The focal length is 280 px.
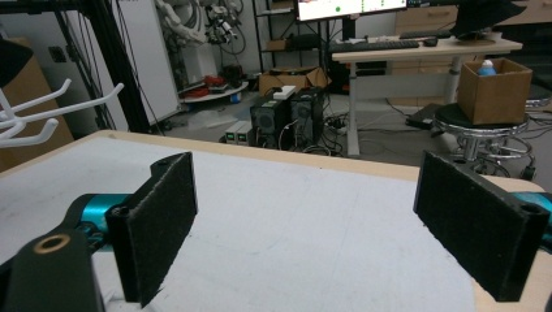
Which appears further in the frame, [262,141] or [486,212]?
[262,141]

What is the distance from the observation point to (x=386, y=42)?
1.485 metres

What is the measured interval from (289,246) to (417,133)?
6.453 feet

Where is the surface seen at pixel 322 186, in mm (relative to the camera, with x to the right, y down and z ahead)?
(69, 46, 422)

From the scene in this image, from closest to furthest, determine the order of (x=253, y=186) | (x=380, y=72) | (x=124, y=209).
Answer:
1. (x=124, y=209)
2. (x=253, y=186)
3. (x=380, y=72)

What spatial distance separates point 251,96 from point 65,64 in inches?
73.08

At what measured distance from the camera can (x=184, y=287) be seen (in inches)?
11.42

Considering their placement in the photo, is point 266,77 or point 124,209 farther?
point 266,77

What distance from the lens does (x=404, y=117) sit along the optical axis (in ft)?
7.494

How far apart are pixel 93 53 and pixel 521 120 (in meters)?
2.218

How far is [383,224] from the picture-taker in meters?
0.340

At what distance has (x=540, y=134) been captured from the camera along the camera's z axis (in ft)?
6.142

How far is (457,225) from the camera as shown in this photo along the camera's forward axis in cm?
8.0

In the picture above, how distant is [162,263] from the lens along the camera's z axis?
0.076 meters

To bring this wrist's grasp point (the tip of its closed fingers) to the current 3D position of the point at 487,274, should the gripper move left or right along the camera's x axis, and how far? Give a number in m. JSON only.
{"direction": "right", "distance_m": 0.044}

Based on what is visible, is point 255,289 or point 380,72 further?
point 380,72

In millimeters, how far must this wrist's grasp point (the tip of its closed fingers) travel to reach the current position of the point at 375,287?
213

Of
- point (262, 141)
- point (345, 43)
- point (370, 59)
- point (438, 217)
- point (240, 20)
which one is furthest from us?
point (240, 20)

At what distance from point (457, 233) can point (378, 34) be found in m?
3.253

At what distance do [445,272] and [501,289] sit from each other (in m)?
0.248

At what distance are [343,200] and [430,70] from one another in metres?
2.369

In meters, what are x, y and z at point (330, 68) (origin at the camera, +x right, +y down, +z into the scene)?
(0.565, -0.908, 2.939)

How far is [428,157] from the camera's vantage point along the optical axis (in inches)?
3.61

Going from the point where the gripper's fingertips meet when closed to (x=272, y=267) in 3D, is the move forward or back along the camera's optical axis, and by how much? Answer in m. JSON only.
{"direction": "forward", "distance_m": 0.189}

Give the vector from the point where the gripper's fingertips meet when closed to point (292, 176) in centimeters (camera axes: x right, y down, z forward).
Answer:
(1.8, 2.7, 34.6)

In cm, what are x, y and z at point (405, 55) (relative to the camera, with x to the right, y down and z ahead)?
(59.5, -46.0, 129.0)

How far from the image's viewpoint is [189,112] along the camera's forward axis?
314.9 cm
